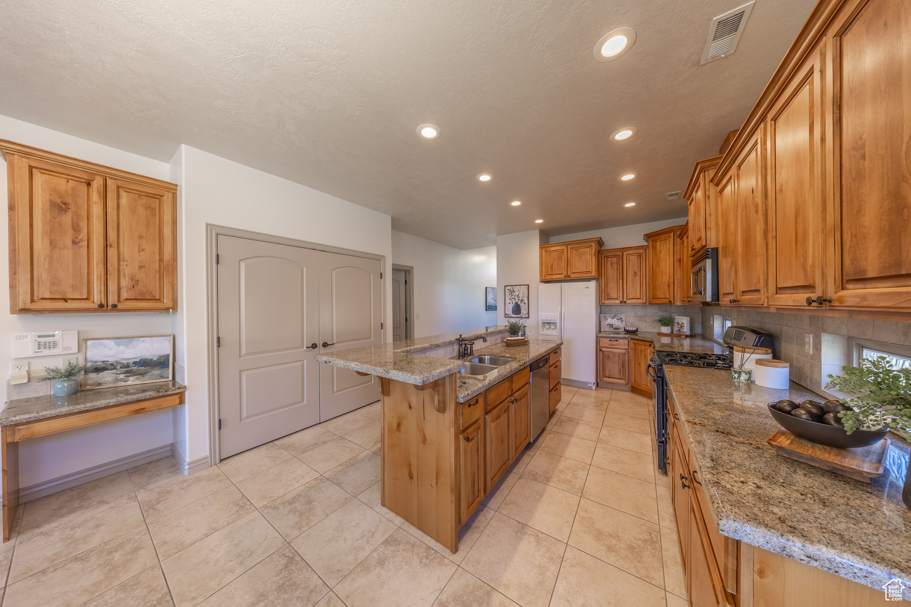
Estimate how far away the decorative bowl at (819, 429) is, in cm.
92.2
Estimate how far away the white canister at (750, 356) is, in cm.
189.9
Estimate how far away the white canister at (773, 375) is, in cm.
167.5
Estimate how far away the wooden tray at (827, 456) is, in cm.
89.8
